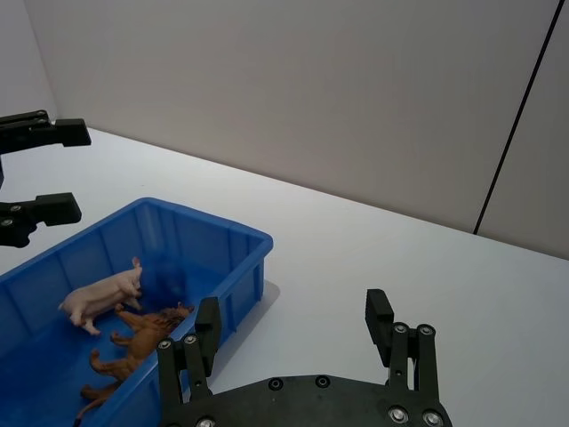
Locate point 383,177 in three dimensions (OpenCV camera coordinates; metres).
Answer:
(0.150, -0.054, 0.520)

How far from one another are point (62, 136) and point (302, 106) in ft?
1.168

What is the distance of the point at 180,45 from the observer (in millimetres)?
586

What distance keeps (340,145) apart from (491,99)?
0.664 ft

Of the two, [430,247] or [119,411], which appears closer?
[119,411]

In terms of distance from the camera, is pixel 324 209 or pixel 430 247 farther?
pixel 324 209

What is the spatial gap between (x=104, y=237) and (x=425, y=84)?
41.7 centimetres

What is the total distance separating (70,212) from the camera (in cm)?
20.1

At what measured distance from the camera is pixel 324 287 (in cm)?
39.2

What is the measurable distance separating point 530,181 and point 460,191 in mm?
80

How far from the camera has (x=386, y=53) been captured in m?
0.440

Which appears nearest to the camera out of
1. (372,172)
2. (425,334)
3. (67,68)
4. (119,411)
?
(425,334)

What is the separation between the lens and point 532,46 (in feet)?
1.212

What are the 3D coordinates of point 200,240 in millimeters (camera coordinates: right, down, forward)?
(-92, 30, 392)

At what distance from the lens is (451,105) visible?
0.432 meters

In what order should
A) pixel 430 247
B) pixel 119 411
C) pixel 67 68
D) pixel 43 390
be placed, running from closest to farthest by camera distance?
1. pixel 119 411
2. pixel 43 390
3. pixel 430 247
4. pixel 67 68

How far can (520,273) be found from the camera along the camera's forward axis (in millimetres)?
414

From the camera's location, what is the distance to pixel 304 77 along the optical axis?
0.507m

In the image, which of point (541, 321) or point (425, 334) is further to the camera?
point (541, 321)

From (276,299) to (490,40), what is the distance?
0.369m

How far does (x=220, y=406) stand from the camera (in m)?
0.109

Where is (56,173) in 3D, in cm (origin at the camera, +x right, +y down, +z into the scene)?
(-40.0, -7.1, 61.3)

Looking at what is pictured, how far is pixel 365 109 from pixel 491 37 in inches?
6.38
